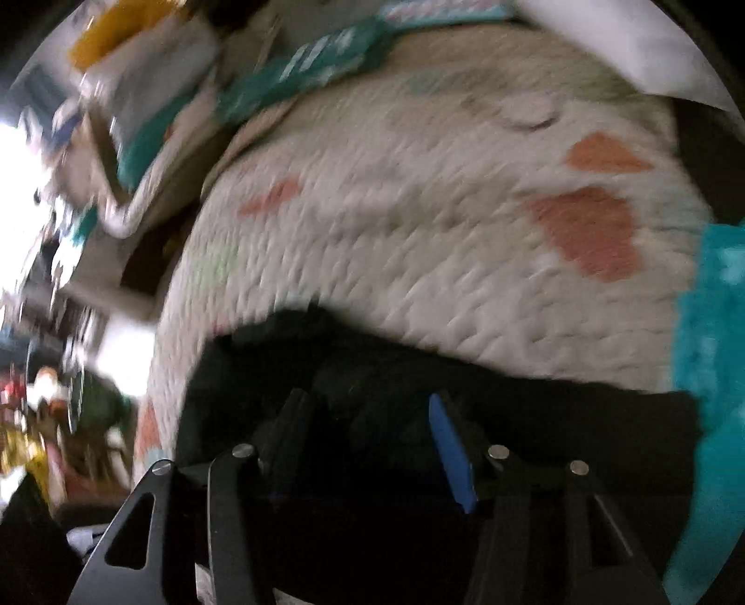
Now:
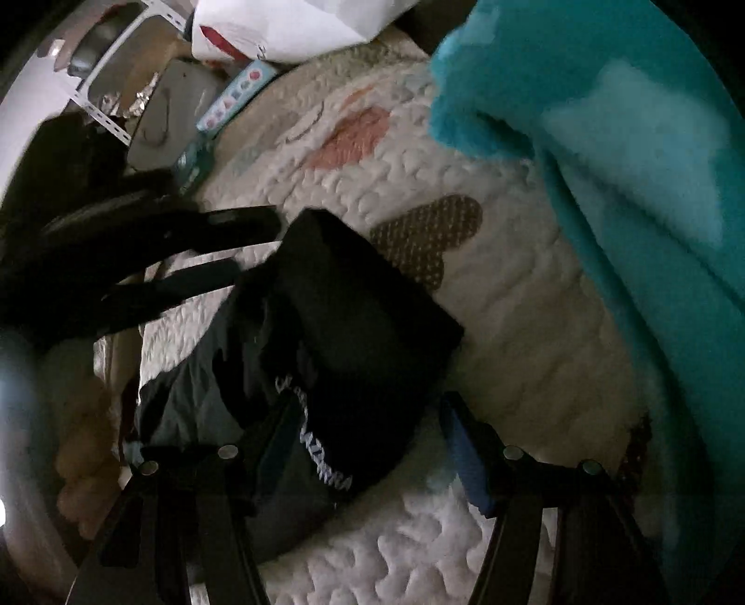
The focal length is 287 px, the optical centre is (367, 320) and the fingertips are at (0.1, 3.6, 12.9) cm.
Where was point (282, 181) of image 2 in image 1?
[488, 200]
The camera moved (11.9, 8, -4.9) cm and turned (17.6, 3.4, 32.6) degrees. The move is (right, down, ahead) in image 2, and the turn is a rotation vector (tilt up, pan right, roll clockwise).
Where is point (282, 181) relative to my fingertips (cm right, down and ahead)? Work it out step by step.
Same point in image 1: (488, 200)
Lens distortion: too large to triangulate
Estimated depth ~ 26.4 cm
Right of the camera ~ -8.9 cm
Down from the camera ~ -14.5 cm
From the fingertips = (right, down, depth) - fingertips = (-8.9, -14.5, 26.4) - (0.1, 3.6, 12.9) = (-9.0, -18.1, 13.5) cm
Between the fingers? no
